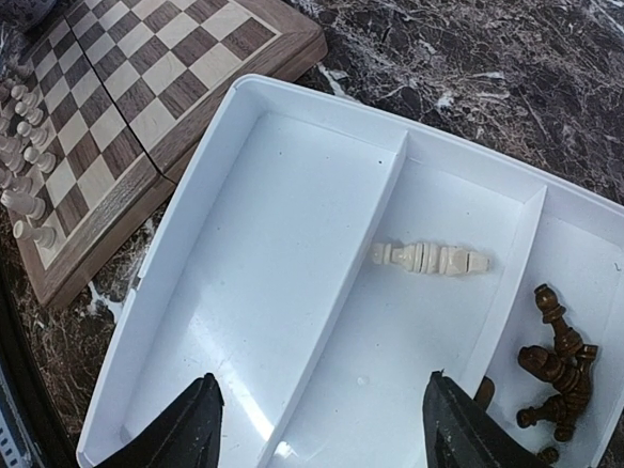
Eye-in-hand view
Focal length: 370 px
The distance between the camera and the pale pawn at (422, 256) comes out to 0.190 m.
Along the tool axis, the white compartmented tray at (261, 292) sits beyond the tool tip by 0.106 m.
The side of the gripper that the white compartmented tray is on is the left.
Aligning the TCP with the pale pawn at (422, 256) requires a shift to the right.
